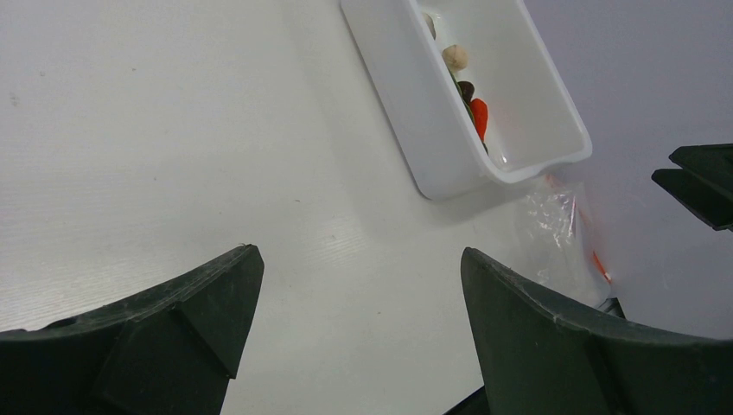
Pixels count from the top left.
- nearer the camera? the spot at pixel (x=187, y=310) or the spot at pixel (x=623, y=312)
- The spot at pixel (x=187, y=310)
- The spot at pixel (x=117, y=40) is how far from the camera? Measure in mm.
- Approx. 392 mm
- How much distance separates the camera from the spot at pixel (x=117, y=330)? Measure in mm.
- Approx. 71 mm
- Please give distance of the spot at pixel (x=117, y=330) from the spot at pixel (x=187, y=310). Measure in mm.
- Approx. 26 mm
